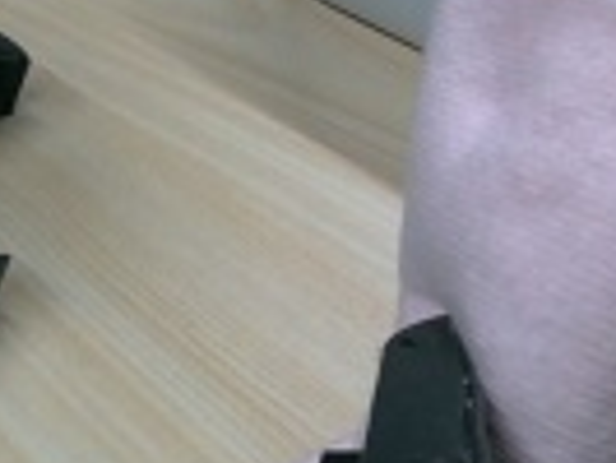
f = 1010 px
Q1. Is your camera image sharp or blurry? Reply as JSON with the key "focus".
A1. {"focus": "blurry"}

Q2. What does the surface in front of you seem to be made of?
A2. It seems to be made of light wood or a wood-look laminate.

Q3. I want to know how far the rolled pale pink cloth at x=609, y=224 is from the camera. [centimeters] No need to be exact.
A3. Roughly 8cm from the viewpoint.

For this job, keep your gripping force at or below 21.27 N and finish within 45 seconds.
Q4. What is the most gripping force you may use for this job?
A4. The most gripping force I may use is 21.27 N.

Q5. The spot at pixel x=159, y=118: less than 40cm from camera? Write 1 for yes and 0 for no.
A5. 1

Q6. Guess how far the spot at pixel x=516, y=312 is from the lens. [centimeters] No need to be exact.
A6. 9cm, roughly.

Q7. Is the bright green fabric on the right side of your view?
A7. It's pale pink, not green.

